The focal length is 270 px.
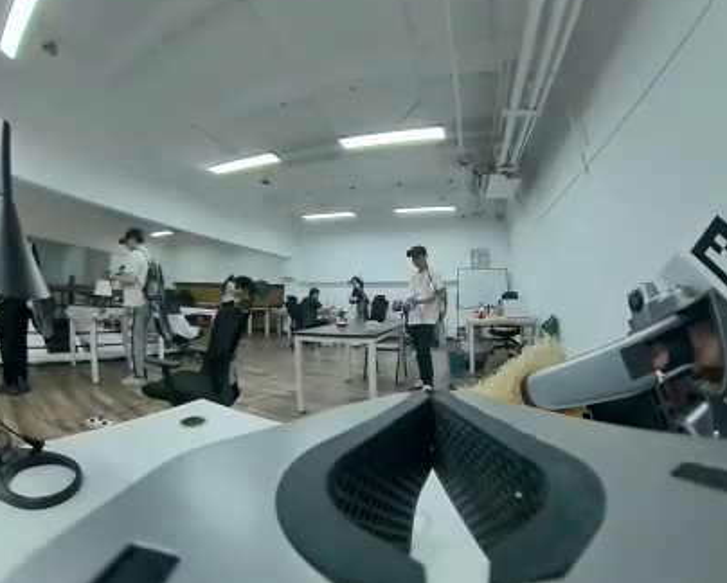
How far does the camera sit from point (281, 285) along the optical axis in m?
6.644

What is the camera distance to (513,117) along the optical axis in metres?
2.000

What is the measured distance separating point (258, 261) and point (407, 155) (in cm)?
443.3

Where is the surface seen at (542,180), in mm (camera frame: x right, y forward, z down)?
(2331, 2893, -1453)

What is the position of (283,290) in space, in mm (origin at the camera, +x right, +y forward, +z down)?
(-1923, 6636, -5)

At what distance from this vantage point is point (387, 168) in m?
4.691

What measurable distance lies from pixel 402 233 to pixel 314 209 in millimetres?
2166

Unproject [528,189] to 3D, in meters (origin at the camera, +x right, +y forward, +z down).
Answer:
(2.600, 3.628, -1.619)

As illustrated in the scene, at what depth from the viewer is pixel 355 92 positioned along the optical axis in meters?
3.005

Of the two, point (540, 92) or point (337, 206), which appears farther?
point (337, 206)

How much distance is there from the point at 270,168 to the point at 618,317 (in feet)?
18.382

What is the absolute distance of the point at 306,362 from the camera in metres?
4.424

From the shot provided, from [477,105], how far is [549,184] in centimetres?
145.5

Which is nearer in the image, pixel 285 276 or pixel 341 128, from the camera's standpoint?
pixel 341 128

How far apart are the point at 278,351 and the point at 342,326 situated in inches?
105.83

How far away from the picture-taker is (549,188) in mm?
2667

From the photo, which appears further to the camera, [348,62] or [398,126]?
[398,126]

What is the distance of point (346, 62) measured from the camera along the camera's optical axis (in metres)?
2.538

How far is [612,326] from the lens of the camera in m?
1.554

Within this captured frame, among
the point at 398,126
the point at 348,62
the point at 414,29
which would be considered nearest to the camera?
the point at 414,29

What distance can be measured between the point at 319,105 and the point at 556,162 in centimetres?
318.2

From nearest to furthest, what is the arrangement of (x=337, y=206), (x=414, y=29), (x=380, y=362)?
(x=414, y=29)
(x=380, y=362)
(x=337, y=206)

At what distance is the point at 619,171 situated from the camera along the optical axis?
1.236 meters
